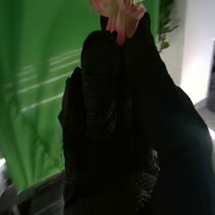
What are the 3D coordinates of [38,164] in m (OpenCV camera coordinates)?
(-0.806, 0.377, 1.244)

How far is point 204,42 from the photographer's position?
7.485 ft

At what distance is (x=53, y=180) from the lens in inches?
91.23

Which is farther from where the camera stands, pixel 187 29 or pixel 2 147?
pixel 187 29

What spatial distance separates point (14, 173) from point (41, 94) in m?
0.590

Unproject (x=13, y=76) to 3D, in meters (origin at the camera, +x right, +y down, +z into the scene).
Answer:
(-0.892, -0.161, 1.012)

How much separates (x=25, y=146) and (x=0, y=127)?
0.230 m

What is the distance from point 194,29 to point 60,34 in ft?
8.227

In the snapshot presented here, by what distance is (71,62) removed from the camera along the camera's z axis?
1164 mm

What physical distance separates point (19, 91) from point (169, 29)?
260.6 cm

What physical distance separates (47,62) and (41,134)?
462 millimetres

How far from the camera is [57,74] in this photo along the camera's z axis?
1.135m

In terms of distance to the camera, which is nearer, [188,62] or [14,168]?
[14,168]

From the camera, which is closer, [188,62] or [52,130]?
[52,130]

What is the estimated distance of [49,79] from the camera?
1119 mm

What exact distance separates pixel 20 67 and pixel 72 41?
0.500 m

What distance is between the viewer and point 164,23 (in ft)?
7.300

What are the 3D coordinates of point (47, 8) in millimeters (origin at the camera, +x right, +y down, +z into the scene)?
(-567, -510, 998)

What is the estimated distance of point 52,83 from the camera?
113.5 centimetres

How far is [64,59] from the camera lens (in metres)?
1.132

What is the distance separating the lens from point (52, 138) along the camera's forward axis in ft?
4.074
